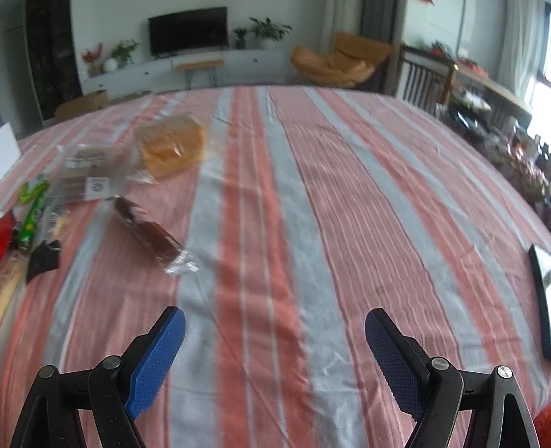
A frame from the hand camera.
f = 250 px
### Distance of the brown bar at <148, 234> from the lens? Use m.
0.185 meters

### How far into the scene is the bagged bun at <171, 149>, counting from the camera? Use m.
0.237 meters

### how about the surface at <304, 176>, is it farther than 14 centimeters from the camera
yes

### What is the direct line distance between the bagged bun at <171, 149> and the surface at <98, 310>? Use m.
0.167 meters

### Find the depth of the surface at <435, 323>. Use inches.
6.0 inches

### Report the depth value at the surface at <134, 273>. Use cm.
17.6 centimeters

